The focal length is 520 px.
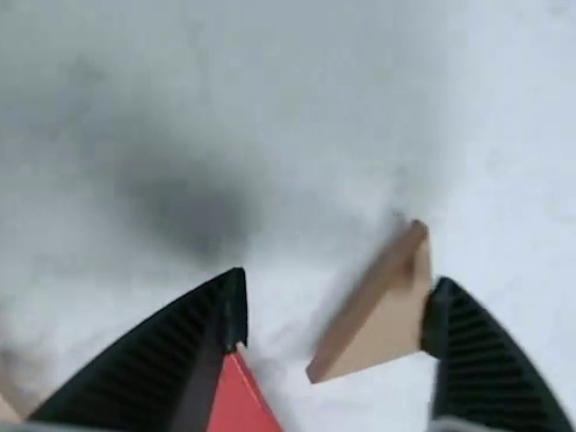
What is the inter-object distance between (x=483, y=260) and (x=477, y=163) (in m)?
0.030

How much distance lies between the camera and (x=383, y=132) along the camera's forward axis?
0.417ft

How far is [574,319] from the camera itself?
0.166 meters

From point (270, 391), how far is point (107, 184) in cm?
7.5

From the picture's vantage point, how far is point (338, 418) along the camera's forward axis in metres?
0.159

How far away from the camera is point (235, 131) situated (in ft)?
0.383

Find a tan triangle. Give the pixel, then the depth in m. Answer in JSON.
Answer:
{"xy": [378, 308], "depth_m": 0.138}

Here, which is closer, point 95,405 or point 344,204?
point 95,405

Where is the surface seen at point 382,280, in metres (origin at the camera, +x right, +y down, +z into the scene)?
(0.025, 0.017, 0.139)

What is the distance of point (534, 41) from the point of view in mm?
126

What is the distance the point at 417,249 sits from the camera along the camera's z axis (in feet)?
0.442

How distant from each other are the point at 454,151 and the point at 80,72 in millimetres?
90

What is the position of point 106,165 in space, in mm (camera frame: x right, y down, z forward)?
(-39, -11, 112)

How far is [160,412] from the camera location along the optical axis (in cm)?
8.5

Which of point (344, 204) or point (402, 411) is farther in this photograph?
point (402, 411)

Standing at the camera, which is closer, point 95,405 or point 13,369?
point 95,405

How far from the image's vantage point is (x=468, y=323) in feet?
0.353

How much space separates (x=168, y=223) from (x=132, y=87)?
3.2 cm
